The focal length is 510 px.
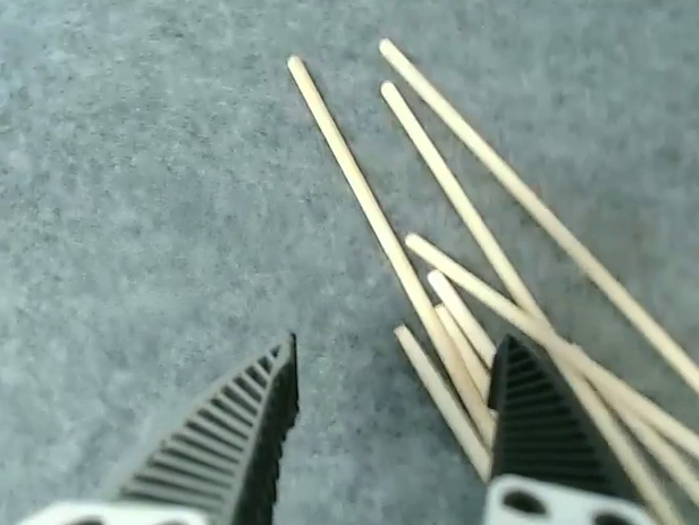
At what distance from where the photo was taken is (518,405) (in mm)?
98

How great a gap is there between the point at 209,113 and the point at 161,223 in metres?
0.046

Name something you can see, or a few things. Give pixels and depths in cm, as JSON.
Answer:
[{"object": "chopsticks", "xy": [463, 205], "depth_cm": 18.6}]

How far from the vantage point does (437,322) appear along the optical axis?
175 mm

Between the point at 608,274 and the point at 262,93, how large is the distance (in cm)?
14.4

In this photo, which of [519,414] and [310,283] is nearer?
[519,414]

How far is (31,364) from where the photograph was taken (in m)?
0.176

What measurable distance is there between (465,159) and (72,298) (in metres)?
0.150

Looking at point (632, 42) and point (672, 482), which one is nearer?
point (672, 482)

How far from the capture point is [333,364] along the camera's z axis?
17.5cm

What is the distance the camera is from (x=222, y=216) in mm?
188

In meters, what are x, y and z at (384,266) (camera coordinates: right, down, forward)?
(0.012, 0.001, 0.183)

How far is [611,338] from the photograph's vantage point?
17.6cm

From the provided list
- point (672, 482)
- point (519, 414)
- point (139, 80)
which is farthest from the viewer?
point (139, 80)

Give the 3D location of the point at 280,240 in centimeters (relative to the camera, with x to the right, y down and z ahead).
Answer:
(-2.5, -0.8, 18.6)

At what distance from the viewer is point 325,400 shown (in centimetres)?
17.2

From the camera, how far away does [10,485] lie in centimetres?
16.7

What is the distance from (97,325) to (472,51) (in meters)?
0.173
